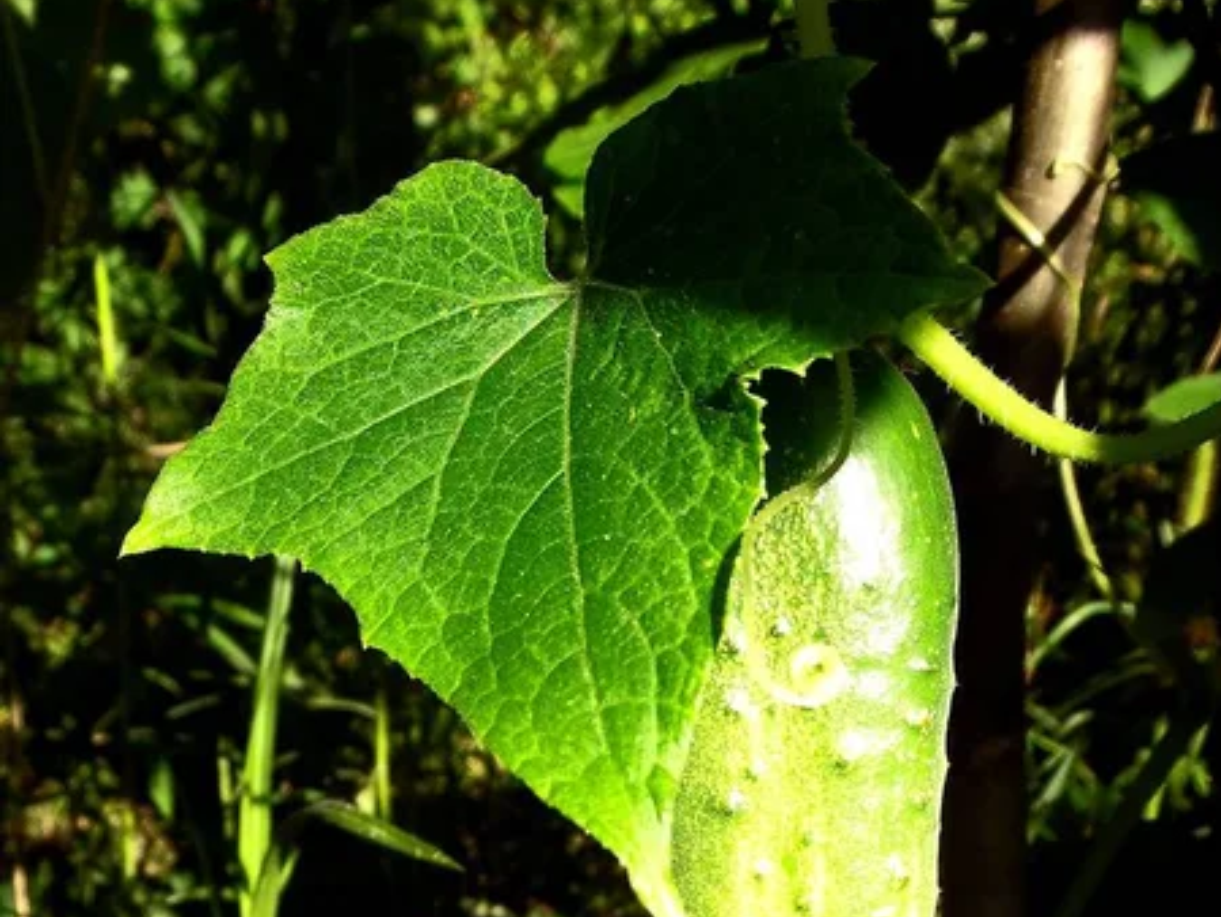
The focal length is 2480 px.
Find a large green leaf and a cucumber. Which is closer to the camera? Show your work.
Large green leaf: at (560, 421), depth: about 34.0 cm
Cucumber: at (820, 771), depth: about 40.7 cm
Compare the depths: 34.0 < 40.7
Answer: large green leaf
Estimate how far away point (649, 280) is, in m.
0.360
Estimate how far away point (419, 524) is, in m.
0.334
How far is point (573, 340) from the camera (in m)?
0.354
